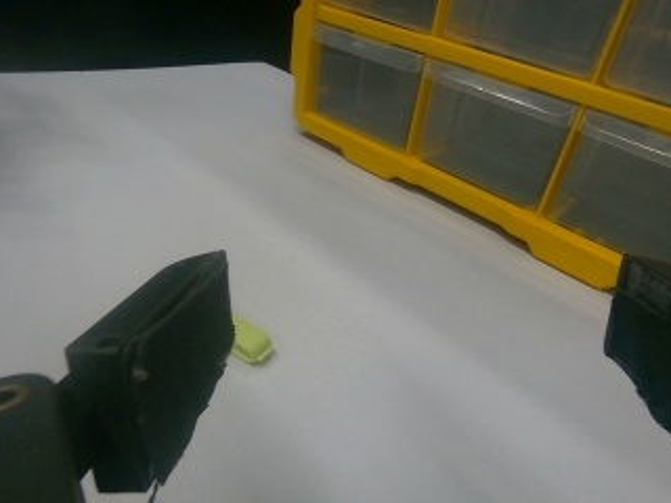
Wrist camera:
the spot at <70, 416> z distance from camera:
6.4 cm
the spot at <15, 323> z distance from camera:
22.1 cm
the spot at <401, 281> z distance from camera:
27.8 cm
the spot at <409, 231> z distance from camera:
32.9 cm
the spot at <479, 267> z distance from camera:
30.0 cm
